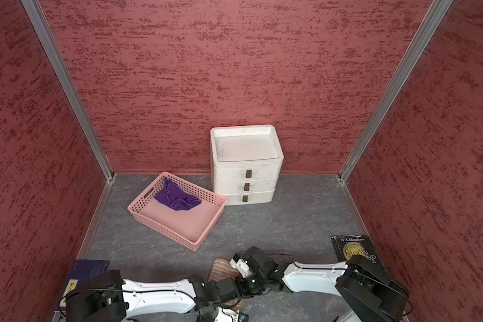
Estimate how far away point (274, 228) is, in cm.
104.5
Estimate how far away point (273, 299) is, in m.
0.855
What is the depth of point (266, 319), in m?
0.813
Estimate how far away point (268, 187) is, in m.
1.042
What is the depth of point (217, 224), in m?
1.049
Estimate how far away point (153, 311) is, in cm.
51.2
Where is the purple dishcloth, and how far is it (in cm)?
(172, 196), 110.0 cm
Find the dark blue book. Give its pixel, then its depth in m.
(94, 269), 0.910 m
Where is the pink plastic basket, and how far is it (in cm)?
(190, 227), 103.9 cm
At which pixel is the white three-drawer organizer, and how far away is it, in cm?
(244, 176), 97.7 cm
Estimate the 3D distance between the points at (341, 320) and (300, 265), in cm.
17.0
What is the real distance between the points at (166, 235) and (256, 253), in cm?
41.8
